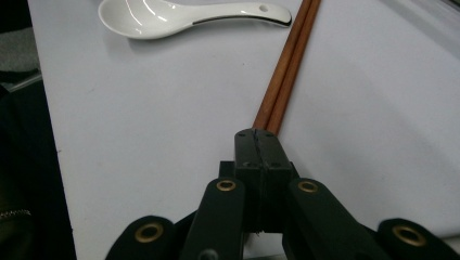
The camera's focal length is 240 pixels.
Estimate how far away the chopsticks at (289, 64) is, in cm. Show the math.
Physical size ≈ 1.3 cm
Edge pixels: (277, 60), (298, 67)
Apparent size = sqrt((298 - 277)^2 + (67 - 60)^2) = 22 px
Distance from the camera = focal length * physical size / apparent size = 240 * 1.3 / 22 = 14.2 cm
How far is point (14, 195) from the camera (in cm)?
20.4
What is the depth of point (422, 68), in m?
0.137
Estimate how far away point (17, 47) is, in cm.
120.3
